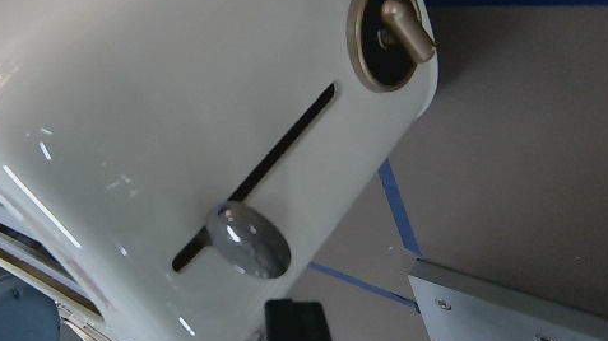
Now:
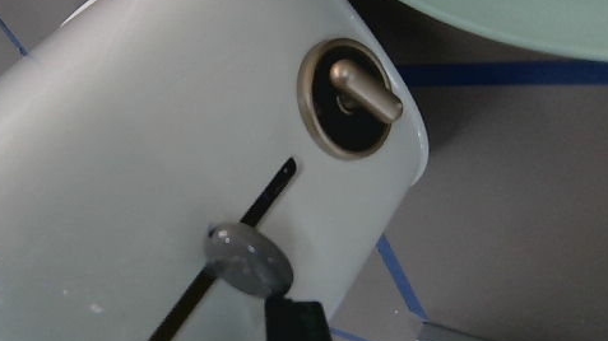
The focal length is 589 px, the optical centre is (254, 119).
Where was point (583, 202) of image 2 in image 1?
[596, 132]
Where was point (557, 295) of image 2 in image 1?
[556, 230]
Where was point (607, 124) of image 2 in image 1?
out of view
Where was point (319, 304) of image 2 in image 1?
on the gripper
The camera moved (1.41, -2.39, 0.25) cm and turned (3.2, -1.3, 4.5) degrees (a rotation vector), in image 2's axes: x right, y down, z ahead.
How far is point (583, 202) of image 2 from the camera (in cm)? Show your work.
In image 1: (596, 132)
Lens distortion: small
Without the rotation = (596, 132) rotated by (-3.2, 1.3, -4.5) degrees = (616, 138)
Parallax in y = 138 - 202 = -64 px
Pixels from centre = 138 - 119 = 19 px
Depth = (focal length × move down - pixels from centre × move ahead) / parallax = (589 × (-2.39) - 19 × 0.25) / (-64) = (-1407.71 - 4.75) / (-64) = -1412.46 / (-64) = 22.1 cm
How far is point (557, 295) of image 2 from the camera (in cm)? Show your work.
In image 1: (556, 230)
Lens distortion: small
Without the rotation = (556, 230) rotated by (-3.2, 1.3, -4.5) degrees = (586, 241)
Parallax in y = 241 - 295 = -54 px
Pixels from centre = 241 - 119 = 122 px
Depth = (focal length × move down - pixels from centre × move ahead) / parallax = (589 × (-2.39) - 122 × 0.25) / (-54) = (-1407.71 - 30.5) / (-54) = -1438.21 / (-54) = 26.6 cm
